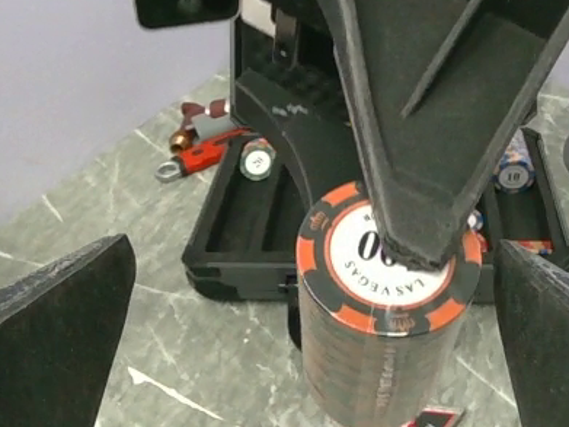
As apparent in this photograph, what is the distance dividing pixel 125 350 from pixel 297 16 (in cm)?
41.4

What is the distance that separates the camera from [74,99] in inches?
29.65

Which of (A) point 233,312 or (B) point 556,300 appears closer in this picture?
(B) point 556,300

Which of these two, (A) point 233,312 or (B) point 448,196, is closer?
(B) point 448,196

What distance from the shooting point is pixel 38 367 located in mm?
108

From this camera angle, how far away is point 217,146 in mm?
759

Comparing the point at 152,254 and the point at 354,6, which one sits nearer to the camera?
the point at 354,6

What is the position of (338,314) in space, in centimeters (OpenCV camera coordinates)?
(1.1, 2.0, 12.7)

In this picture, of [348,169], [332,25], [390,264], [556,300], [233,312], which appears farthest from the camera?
[233,312]

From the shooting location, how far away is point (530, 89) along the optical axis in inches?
5.49

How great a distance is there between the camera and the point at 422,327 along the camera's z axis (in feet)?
0.410

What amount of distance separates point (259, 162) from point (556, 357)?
0.576 m

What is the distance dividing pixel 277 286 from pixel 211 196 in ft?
0.423

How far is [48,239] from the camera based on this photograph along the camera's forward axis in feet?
2.256

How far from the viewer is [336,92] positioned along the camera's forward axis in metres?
0.242

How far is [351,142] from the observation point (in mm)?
231

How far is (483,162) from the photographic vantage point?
13.6 centimetres

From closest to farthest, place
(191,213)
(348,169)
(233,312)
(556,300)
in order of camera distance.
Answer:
(556,300) → (348,169) → (233,312) → (191,213)

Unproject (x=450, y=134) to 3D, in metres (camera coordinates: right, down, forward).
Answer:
(0.038, -0.018, 0.139)

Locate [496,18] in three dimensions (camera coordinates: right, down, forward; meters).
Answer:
(0.054, -0.049, 0.152)

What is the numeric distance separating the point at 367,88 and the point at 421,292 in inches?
1.89

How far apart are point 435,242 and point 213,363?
1.414 ft

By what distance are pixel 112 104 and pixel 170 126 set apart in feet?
0.258
